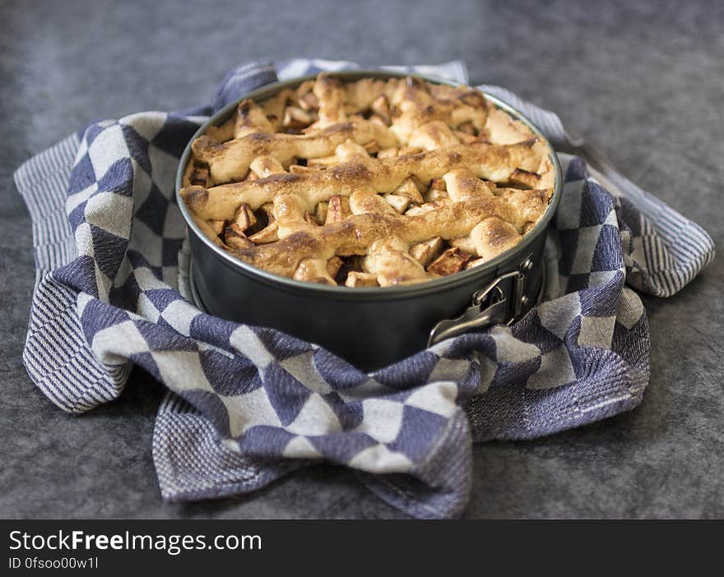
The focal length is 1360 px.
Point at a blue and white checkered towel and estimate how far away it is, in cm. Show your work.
Position in the image: (296, 380)
Opposite edges: (34, 302), (647, 351)
Size in the image = sqrt((647 - 34)**2 + (351 - 302)**2) = 615 px
Physical size ~ 37.0 cm
Distance = focal length * physical size / size in the image = 1360 * 37.0 / 615 = 81.8 cm
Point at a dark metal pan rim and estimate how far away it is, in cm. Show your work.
Position in the image: (364, 290)
Opposite edges: (176, 191), (551, 218)
Size in the image = sqrt((551 - 176)**2 + (218 - 191)**2) = 376 px
Physical size ~ 22.0 cm
Distance = focal length * physical size / size in the image = 1360 * 22.0 / 376 = 79.6 cm
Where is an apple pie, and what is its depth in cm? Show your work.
Position in the image: (367, 182)
Opposite edges: (179, 191), (554, 178)
Size in the image = sqrt((554 - 179)**2 + (191 - 178)**2) = 375 px
Physical size ~ 24.0 cm
Distance = focal length * physical size / size in the image = 1360 * 24.0 / 375 = 87.0 cm
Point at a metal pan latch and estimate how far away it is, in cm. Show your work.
Position in the image: (487, 306)
Opposite edges: (427, 345), (532, 265)
Size in the image = sqrt((532 - 427)**2 + (345 - 265)**2) = 132 px
Physical size ~ 7.9 cm
Distance = focal length * physical size / size in the image = 1360 * 7.9 / 132 = 81.4 cm
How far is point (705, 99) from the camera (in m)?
1.14
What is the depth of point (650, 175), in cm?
104.3
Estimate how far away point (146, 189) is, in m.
0.94
